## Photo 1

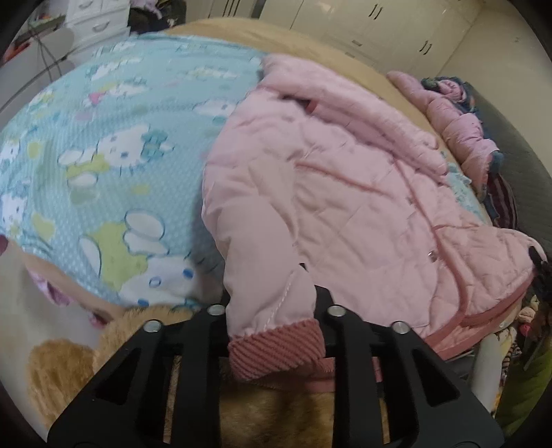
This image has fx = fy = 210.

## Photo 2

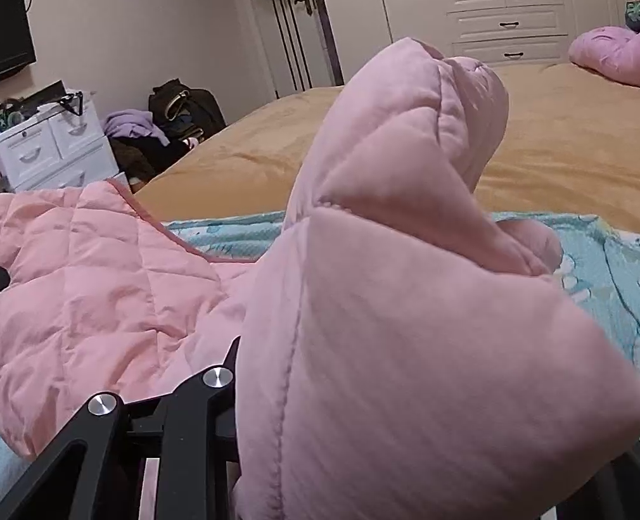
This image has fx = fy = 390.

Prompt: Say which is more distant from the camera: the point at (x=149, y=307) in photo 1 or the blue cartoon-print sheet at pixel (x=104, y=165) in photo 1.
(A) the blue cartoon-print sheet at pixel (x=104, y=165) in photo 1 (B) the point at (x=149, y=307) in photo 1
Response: A

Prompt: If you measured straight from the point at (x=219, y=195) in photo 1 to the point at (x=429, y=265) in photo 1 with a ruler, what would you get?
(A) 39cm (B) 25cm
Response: B

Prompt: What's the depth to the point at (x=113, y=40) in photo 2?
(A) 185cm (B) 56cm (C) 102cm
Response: A

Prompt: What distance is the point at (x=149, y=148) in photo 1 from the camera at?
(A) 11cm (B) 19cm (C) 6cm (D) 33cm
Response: B

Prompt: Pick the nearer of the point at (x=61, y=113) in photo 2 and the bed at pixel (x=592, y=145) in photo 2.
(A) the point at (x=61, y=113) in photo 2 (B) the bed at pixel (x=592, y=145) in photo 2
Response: B

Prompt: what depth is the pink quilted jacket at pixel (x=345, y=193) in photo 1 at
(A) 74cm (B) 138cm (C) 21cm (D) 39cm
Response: C

